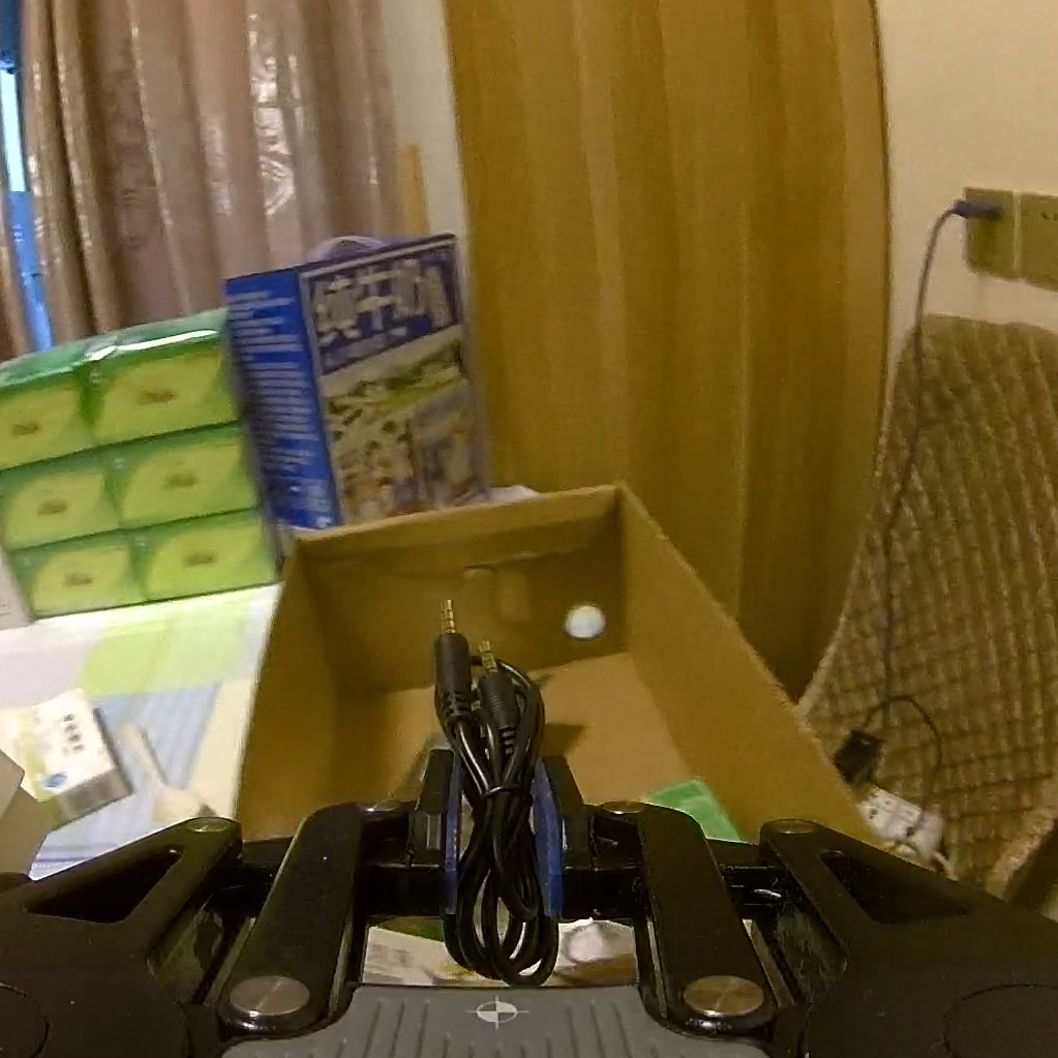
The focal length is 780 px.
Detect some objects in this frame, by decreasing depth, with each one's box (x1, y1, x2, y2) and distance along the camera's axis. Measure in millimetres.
1. green tissue pack: [129, 511, 277, 600], 674 mm
2. green tissue pack: [11, 534, 147, 617], 667 mm
3. white power strip: [858, 786, 944, 860], 664 mm
4. green tissue pack: [101, 425, 259, 527], 633 mm
5. blue milk carton box: [225, 236, 486, 528], 631 mm
6. green tissue pack: [85, 310, 238, 445], 583 mm
7. cardboard box: [222, 487, 868, 838], 499 mm

